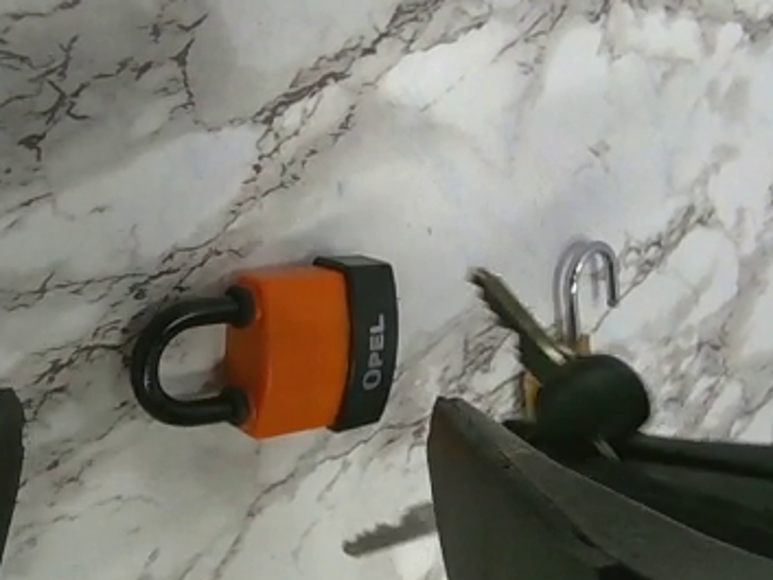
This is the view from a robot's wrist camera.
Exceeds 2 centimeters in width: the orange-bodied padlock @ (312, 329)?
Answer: Yes
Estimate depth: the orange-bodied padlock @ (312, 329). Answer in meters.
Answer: I'd estimate 0.215 meters.
